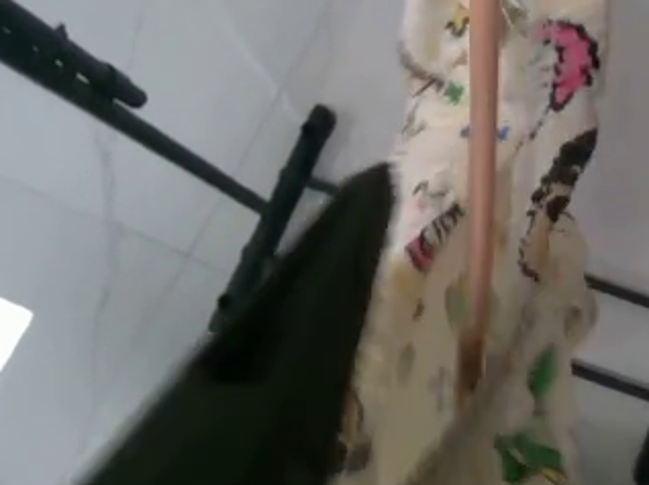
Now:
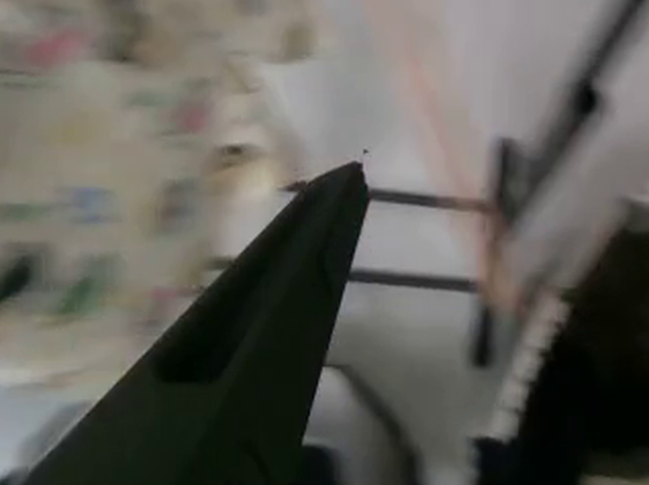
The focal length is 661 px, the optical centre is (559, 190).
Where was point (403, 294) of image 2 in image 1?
[580, 387]
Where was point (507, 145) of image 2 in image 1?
out of view
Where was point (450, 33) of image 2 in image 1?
out of view
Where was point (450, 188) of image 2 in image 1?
out of view
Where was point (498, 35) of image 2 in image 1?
out of view
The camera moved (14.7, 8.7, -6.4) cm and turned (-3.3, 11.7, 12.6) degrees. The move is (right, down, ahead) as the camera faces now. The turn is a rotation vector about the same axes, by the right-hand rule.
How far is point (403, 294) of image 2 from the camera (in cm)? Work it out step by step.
In image 1: (580, 387)
Lens distortion: small
With the camera's turn undone = (580, 387) rotated by (3.3, -11.7, -12.6) degrees = (484, 353)
Disparity in x = 484 - 403 = 81 px
Pixels from centre = 484 - 559 = -75 px
Depth = (focal length * move right - pixels from centre * move ahead) / disparity = (661 * 14.7 - (-75) * (-6.4)) / 81 = (9716.7 - 480) / 81 = 9236.7 / 81 = 114.0 cm
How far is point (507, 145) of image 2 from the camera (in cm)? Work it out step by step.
In image 1: out of view, so can't triangulate
Depth ≈ 120.5 cm
